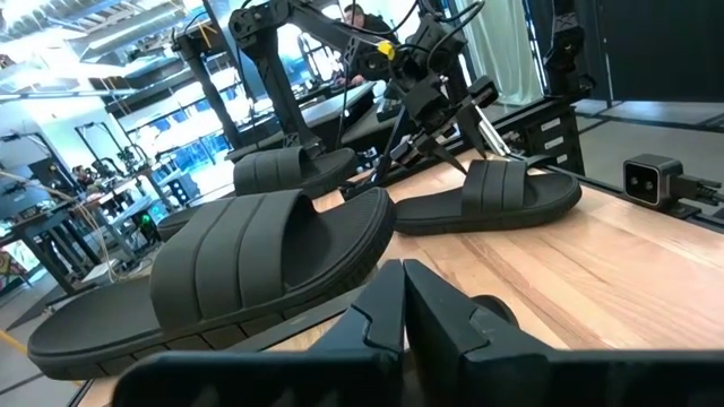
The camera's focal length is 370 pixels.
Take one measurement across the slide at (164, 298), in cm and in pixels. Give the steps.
Physical size ≈ 24.8 cm
Endpoints: (32, 360), (388, 196)
Size in pixels = √((388 - 32)² + (360 - 196)²) = 392 px
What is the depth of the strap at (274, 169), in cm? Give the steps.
Physical size ≈ 7.0 cm
Endpoints: (234, 176), (300, 166)
Size in pixels = √((300 - 234)² + (176 - 166)²) = 67 px
Depth = focal length × physical size / size in pixels = 370 × 7.0 / 67 = 38.7 cm
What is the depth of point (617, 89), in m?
2.893
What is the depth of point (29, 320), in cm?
364.8
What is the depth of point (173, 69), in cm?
475.5
